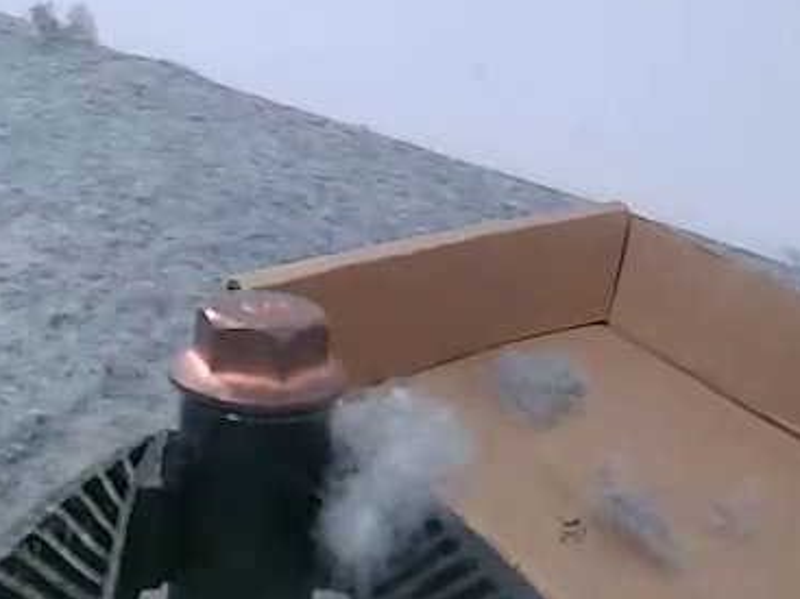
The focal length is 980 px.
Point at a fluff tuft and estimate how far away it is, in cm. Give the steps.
Pixel: (386, 465)
Edge pixels: (328, 477), (439, 492)
Span in the image = √((439 − 328)² + (492 − 477)²) = 112 px
Real span ≈ 1.3 cm
Depth = focal length × real span / span in the image = 980 × 1.3 / 112 = 11.4 cm
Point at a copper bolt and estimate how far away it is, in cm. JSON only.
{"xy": [258, 347], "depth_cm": 10.6}
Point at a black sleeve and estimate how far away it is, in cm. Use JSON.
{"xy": [243, 571], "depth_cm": 11.1}
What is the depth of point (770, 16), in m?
0.361
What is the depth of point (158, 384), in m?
0.252
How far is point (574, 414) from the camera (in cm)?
26.6
